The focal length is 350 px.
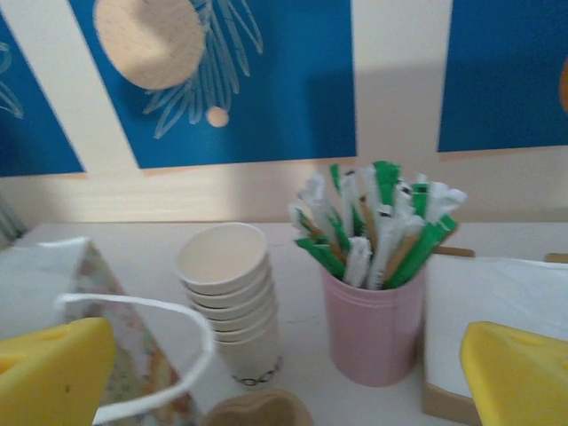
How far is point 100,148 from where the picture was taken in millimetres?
666

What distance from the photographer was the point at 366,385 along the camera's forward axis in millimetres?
391

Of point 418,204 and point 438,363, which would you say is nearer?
point 418,204

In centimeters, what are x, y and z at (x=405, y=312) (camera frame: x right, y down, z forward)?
(11.5, 9.3, 32.4)

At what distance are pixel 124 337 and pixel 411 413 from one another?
0.298 meters

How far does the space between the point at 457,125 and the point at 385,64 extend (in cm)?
14.5

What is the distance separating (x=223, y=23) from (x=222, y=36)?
0.70 inches

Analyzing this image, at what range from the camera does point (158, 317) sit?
52.5 centimetres

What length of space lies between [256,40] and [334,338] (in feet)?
1.376

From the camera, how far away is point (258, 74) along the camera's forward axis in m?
0.532

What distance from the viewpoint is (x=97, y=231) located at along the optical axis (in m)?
0.756

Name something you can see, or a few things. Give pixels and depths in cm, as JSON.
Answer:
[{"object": "stacked cream cups", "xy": [229, 293], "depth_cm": 30.2}]

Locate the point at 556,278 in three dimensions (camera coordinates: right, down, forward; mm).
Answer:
(333, 79, 421)

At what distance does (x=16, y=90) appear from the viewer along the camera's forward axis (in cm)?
62.4

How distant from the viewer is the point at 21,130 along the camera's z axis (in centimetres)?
67.5

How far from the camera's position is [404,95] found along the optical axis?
51.2 centimetres

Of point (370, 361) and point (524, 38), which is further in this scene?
point (524, 38)

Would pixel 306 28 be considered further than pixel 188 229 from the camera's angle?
No
